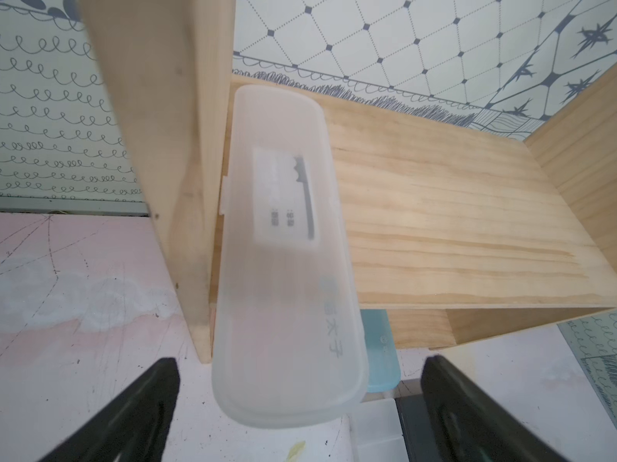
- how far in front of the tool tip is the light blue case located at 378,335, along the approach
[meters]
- 0.197 m
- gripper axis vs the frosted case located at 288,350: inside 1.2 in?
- yes
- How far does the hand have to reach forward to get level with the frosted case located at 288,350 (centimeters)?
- 1.9 cm
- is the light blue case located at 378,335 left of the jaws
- no
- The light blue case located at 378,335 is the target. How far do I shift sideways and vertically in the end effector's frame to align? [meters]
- right by 0.110 m, then down by 0.207 m
